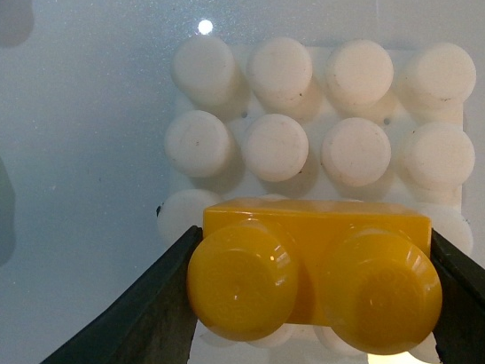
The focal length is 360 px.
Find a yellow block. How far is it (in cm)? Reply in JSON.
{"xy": [343, 265], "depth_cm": 7.7}
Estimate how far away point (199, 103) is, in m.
0.147
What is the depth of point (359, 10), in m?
0.164
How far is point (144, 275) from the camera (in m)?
0.077
